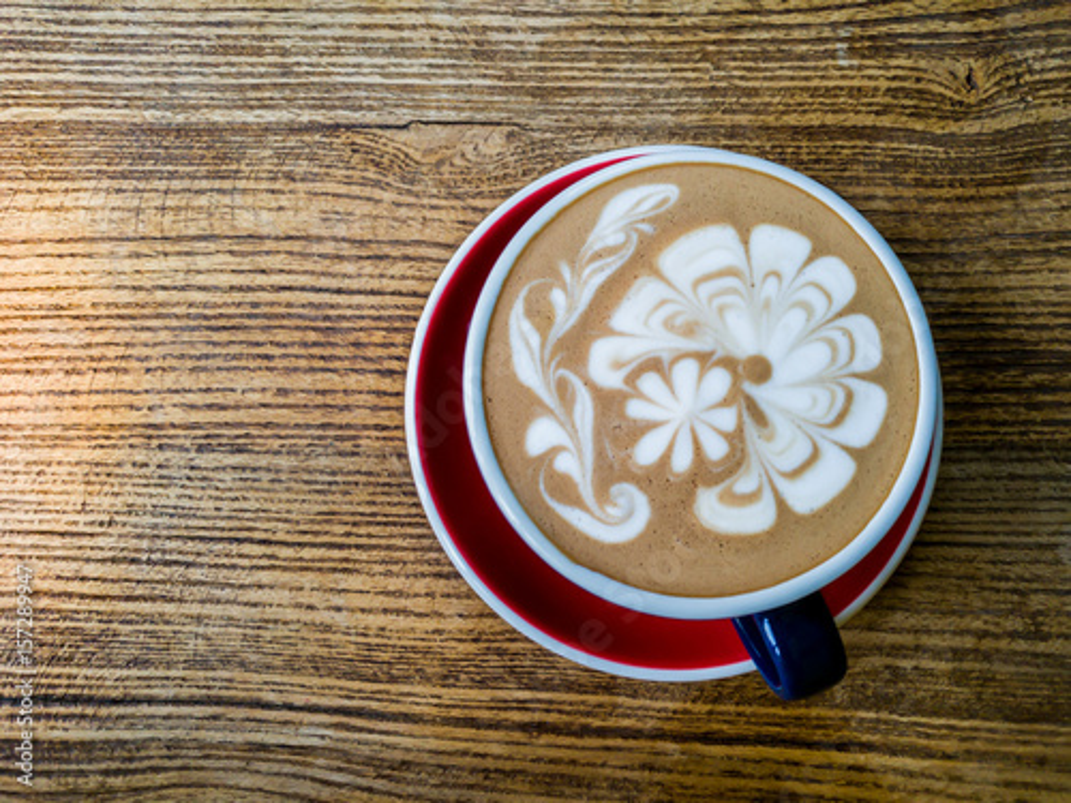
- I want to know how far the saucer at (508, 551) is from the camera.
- 10 in
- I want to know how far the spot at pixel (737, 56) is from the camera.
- 11 in
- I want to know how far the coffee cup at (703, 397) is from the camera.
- 9 in
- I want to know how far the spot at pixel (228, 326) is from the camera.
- 11 in
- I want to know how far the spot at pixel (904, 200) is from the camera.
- 11 in
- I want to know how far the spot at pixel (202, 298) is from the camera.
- 11 in
